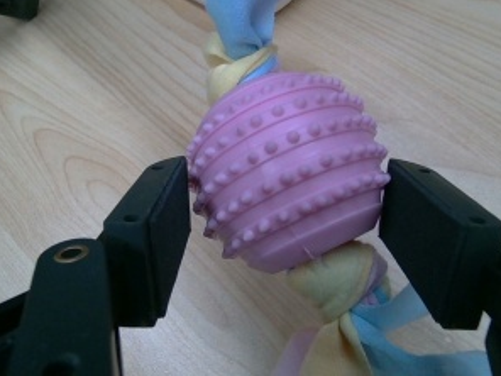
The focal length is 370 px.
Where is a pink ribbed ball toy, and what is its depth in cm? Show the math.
Position in the image: (285, 154)
Opposite edges: (249, 81), (321, 253)
Size in the image = sqrt((321 - 249)^2 + (253 - 81)^2) = 186 px
Physical size ≈ 4.7 cm
Depth = focal length * physical size / size in the image = 370 * 4.7 / 186 = 9.3 cm
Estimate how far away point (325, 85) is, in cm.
9.8
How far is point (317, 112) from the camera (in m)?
0.09
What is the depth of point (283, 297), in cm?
16.2
